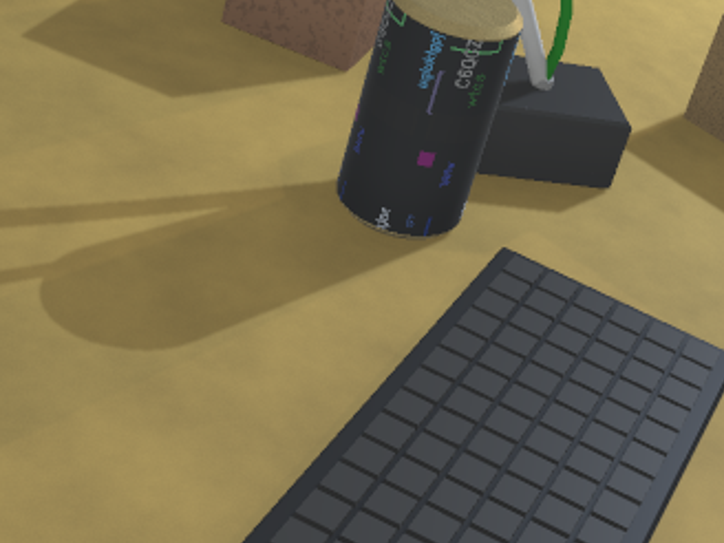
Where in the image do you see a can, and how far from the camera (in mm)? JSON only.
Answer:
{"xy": [427, 102], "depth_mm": 756}

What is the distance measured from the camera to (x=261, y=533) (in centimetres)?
59.8

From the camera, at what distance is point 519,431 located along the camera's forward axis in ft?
2.210

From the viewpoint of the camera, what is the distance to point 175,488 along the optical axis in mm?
628

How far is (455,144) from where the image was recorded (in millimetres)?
772

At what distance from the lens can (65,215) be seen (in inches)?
29.78

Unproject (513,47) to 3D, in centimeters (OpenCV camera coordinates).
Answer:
(7.2, -10.7, 75.8)

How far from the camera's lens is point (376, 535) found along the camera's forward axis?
605mm

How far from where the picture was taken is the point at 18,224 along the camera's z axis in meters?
0.743

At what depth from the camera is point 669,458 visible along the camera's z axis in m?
0.686
